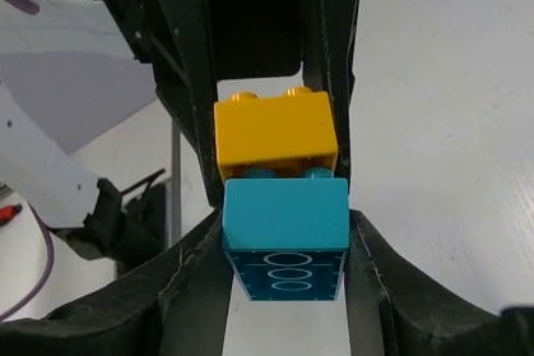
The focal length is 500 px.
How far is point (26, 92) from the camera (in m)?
0.83
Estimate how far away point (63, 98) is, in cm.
85.1
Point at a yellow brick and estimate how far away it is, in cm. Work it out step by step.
Location: (284, 134)
Opposite edges: (215, 138), (333, 129)
Size in the image = √((333 − 215)² + (138 − 129)²) = 118 px
Actual size ≈ 3.1 cm
Distance = focal length × actual size / size in the image = 500 × 3.1 / 118 = 13.1 cm
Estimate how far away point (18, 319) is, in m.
0.78
